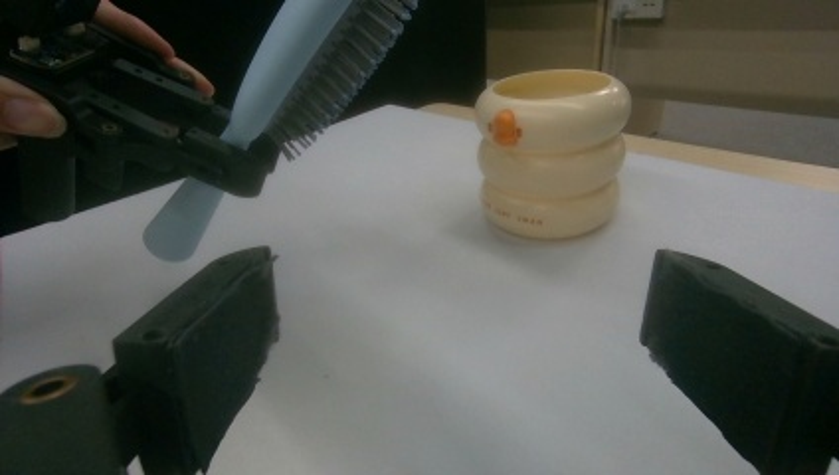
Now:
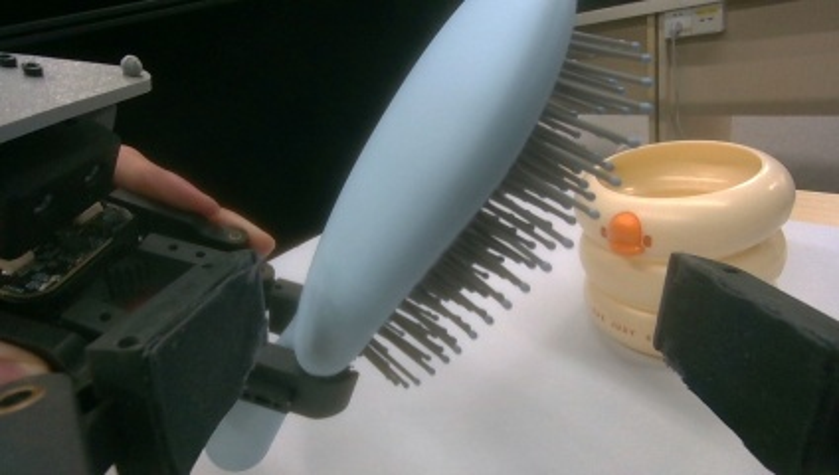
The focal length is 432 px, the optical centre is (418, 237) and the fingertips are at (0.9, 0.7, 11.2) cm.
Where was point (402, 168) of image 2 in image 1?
out of view
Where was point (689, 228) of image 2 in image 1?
[550, 123]
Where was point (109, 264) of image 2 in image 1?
[90, 70]
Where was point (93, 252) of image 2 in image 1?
[82, 54]
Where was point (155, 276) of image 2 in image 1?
[123, 86]
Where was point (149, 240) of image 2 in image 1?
[119, 62]
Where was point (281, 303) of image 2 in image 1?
[219, 120]
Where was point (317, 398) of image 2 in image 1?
[240, 174]
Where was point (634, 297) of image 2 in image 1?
[510, 185]
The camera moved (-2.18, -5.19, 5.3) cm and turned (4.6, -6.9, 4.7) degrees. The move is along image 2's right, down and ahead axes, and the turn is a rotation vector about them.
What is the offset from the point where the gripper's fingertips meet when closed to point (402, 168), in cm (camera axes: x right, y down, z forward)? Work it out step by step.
Match in image 1: out of view, so can't triangulate
Depth ~ 8.3 cm
Right of the camera = (x - centre x) * depth / focal length = (402 - 418) * 8.3 / 432 = -0.3 cm
Down from the camera = (y - centre y) * depth / focal length = (168 - 237) * 8.3 / 432 = -1.3 cm
From the fingertips = (right, down, depth) - fingertips = (-0.3, -1.3, 8.3) - (0.9, 0.7, 11.2) = (-1.2, -2.0, -2.9) cm
Between the fingers? no
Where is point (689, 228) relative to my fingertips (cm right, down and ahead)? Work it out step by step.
Match in image 1: (550, 123)
Lens distortion: small
With the camera's turn undone = (550, 123) rotated by (-4.6, 6.9, -4.7) degrees = (597, 142)
Shift in x = 597 - 689 = -92 px
Pixels from centre = 597 - 418 = 179 px
Depth = (focal length * move right - pixels from centre * move ahead) / shift = (432 * (-2.18) - 179 * 5.3) / (-92) = (-941.76 - 948.7) / (-92) = -1890.46 / (-92) = 20.5 cm
Right of the camera = (x - centre x) * depth / focal length = (689 - 418) * 20.5 / 432 = 12.9 cm
Down from the camera = (y - centre y) * depth / focal length = (228 - 237) * 20.5 / 432 = -0.4 cm
From the fingertips = (right, down, depth) - fingertips = (12.9, -0.4, 20.5) - (0.9, 0.7, 11.2) = (12.0, -1.1, 9.3) cm
Between the fingers? no
